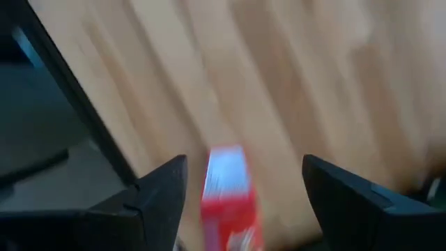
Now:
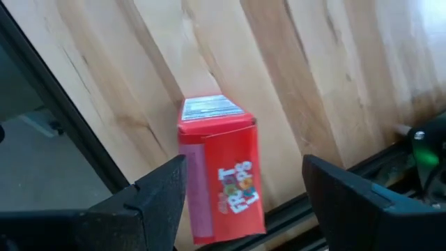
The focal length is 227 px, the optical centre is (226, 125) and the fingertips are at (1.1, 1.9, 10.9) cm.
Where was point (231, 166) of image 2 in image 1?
[239, 230]
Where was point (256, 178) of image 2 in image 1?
[258, 237]
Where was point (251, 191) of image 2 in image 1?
[255, 248]
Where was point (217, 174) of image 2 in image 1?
[226, 237]
